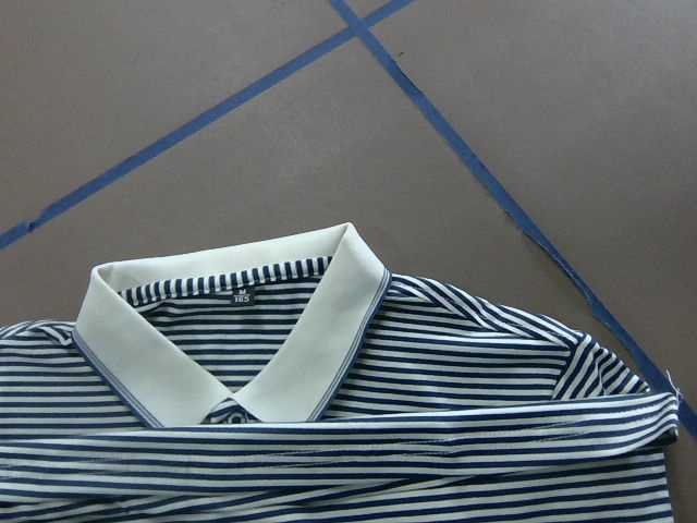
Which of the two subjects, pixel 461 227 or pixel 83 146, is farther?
pixel 83 146

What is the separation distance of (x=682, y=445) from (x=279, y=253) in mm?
258

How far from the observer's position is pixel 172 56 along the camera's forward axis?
0.371m

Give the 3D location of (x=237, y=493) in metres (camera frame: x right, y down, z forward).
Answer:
(-0.061, 0.126, 0.273)

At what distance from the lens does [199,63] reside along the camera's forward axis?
36.8 centimetres

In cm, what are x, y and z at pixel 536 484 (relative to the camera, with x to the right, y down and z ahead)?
(10.0, 12.1, 27.0)

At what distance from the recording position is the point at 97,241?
0.329m

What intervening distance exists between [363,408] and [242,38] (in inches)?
10.90

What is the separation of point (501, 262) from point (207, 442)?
0.668ft

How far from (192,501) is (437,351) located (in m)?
0.158

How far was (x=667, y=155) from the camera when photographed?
0.333m

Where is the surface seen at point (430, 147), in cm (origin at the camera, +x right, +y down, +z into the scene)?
(5.5, -7.6, 34.1)

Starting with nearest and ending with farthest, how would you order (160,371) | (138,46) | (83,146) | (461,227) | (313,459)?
(313,459) < (160,371) < (461,227) < (83,146) < (138,46)

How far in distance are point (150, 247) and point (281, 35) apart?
0.599 ft

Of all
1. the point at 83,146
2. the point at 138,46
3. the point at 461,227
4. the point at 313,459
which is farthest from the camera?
the point at 138,46

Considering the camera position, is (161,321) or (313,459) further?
(161,321)

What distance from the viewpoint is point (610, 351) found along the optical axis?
29.1cm

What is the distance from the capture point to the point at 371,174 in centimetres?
33.7

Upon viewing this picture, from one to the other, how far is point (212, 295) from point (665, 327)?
0.274 meters

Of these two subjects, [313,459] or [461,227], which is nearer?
[313,459]

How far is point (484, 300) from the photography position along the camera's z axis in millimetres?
308

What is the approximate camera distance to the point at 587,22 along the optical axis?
1.205 ft

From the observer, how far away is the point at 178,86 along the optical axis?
36.3 cm
